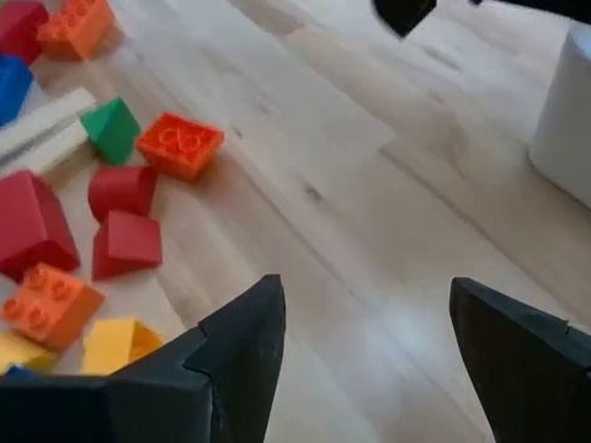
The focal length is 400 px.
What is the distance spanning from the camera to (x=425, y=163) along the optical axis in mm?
248

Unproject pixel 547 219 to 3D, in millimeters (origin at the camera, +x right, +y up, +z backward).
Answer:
(143, 1, -215)

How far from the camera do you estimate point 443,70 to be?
0.959 feet

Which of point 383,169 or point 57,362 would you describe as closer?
point 57,362

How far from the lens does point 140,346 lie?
0.619ft

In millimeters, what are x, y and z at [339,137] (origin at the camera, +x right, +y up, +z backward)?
(30, 57, -270)

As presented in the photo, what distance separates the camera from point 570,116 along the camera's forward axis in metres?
0.19

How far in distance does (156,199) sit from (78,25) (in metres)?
0.19

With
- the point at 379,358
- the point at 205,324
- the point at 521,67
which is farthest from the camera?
the point at 521,67

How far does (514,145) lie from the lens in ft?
0.81

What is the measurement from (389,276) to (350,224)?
0.128ft

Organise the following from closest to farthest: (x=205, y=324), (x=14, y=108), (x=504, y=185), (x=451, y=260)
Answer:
(x=205, y=324) < (x=451, y=260) < (x=504, y=185) < (x=14, y=108)

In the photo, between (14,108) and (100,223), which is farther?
(14,108)

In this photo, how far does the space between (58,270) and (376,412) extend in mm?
186

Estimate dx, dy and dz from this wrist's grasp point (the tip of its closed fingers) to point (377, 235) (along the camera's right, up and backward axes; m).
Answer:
(0.025, 0.011, -0.118)

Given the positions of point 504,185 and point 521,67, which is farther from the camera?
point 521,67

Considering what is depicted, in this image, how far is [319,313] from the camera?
20.6cm

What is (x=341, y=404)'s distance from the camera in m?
0.18

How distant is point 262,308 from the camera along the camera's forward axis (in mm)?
85

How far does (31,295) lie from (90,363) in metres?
0.06

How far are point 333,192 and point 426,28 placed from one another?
182mm

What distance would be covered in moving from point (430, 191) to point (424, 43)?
0.15 metres

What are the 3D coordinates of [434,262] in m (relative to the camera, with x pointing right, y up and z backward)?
(0.075, -0.022, -0.211)

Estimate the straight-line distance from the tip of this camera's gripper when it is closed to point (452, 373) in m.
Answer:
0.10

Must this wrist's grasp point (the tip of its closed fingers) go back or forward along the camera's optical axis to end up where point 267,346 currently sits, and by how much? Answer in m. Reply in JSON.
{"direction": "back", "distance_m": 0.021}

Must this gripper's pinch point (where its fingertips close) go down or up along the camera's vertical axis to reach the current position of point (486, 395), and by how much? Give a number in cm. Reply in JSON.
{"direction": "down", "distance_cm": 1.9}

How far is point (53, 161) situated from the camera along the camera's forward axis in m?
0.27
